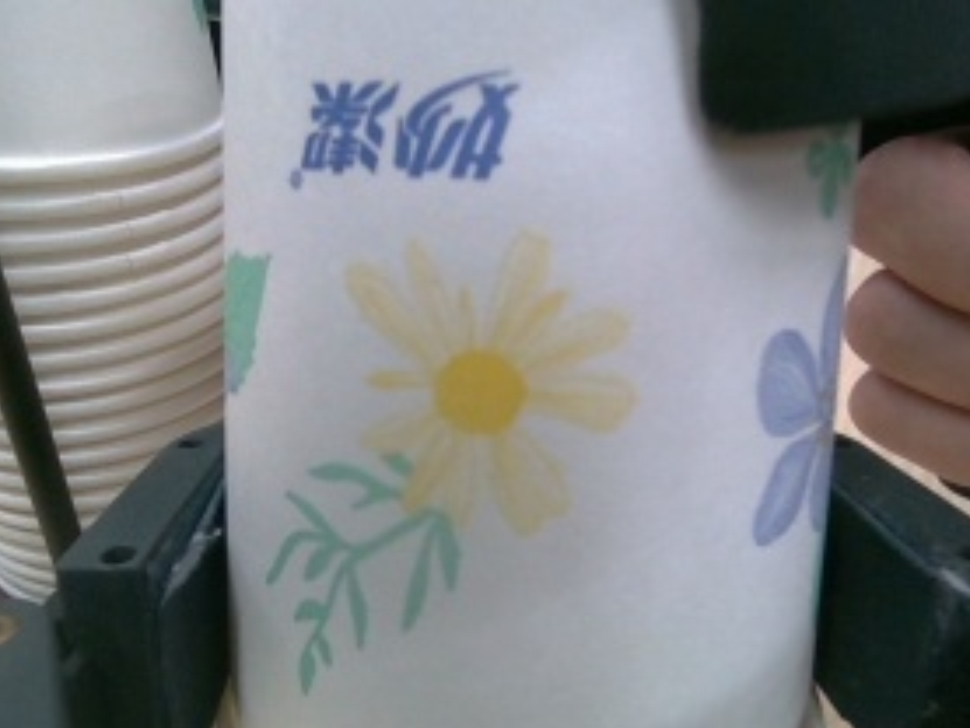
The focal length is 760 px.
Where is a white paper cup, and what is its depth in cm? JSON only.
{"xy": [537, 274], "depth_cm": 4.6}
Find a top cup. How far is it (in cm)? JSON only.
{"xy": [61, 78], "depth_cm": 11.4}
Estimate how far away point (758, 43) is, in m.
0.043
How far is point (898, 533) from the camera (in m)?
0.061
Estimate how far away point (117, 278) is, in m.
0.130
